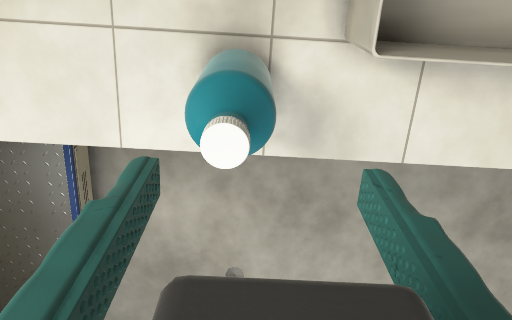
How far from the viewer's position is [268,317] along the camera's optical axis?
0.043 m

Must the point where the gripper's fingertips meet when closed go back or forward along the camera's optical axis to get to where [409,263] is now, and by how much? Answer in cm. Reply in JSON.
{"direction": "back", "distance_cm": 5.3}

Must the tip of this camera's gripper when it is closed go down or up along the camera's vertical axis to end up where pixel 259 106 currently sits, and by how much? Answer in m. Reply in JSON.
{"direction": "up", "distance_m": 0.063}

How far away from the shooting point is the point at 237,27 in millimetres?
572

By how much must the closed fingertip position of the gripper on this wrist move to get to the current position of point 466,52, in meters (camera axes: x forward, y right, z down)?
(0.341, 0.257, -0.141)

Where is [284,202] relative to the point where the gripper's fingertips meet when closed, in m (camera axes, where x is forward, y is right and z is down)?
(1.099, 0.086, 0.121)

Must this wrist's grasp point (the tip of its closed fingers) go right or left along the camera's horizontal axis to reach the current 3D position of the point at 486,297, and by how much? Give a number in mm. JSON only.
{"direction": "right", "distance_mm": 52}

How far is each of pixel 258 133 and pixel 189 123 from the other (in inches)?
2.92

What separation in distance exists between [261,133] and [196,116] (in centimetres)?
6.9

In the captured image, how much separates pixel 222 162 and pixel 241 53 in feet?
0.729

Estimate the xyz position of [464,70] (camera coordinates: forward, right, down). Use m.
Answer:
(0.596, 0.301, -0.129)

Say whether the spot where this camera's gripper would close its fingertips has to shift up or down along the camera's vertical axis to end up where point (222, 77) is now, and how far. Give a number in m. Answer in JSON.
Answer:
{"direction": "up", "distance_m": 0.092}

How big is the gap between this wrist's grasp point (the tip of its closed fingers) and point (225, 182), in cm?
107.8

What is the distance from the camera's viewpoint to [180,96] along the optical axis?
61.0 centimetres

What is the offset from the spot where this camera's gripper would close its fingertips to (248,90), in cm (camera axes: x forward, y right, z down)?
(24.8, -0.9, -7.9)

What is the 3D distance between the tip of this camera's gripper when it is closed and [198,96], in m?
0.270

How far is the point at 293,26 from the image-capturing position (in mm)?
572

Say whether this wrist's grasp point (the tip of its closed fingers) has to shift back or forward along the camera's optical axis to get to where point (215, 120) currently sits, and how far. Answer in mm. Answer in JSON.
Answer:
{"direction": "forward", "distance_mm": 196}

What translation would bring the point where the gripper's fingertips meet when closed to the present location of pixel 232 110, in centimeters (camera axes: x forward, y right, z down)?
(23.0, -2.4, -5.6)

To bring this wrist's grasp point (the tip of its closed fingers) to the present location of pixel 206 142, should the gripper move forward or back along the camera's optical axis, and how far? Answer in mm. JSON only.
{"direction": "forward", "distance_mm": 192}
